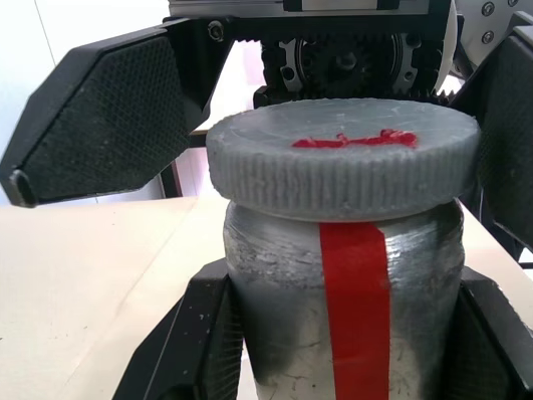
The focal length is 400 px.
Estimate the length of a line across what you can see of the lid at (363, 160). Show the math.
Physical size ≈ 4.3 cm
Edge pixels: (208, 160), (474, 160)
Apparent size = 474 - 208 = 266 px
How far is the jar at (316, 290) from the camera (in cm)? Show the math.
Physical size ≈ 4.0 cm
Edge pixels: (234, 290), (457, 290)
Apparent size = 457 - 234 = 223 px
Distance from the camera = focal length × physical size / apparent size = 400 × 4.0 / 223 = 7.2 cm
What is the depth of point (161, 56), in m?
0.08
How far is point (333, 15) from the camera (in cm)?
10.1
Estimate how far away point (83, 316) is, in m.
0.39
